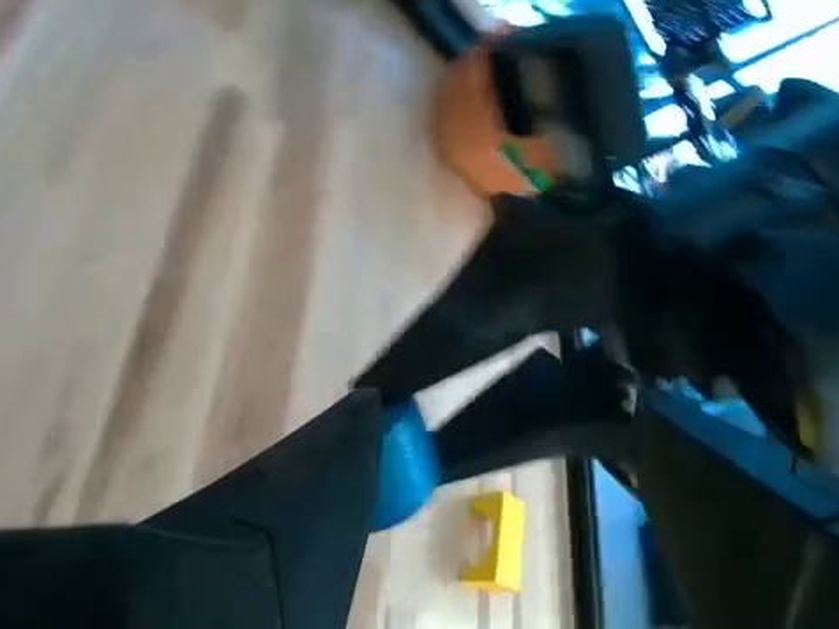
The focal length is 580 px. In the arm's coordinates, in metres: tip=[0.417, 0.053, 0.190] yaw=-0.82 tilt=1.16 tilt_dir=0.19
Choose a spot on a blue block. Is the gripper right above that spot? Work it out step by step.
Blue block: at (407, 469)
Going straight down, the gripper lands at: (82, 526)
Error right in the picture: about 0.025 m
Error up in the picture: about 0.003 m
Picture right, in the arm's axes = (cos(yaw), sin(yaw)) = (cos(-0.82), sin(-0.82)) = (0.682, -0.731)
Picture up, in the arm's axes = (-sin(yaw), cos(yaw)) = (0.731, 0.682)
Move = error right * picture right + error up * picture up = 0.025 * (0.682, -0.731) + 0.003 * (0.731, 0.682) = (0.019, -0.016) m
Target = tip + move = (0.417, 0.053) + (0.019, -0.016) = (0.436, 0.037) m
Length of the move = sqrt(0.019^2 + (-0.016)^2) = 0.025 m
Lined up (within 0.02 m)? 0.025 >= 0.02, so no
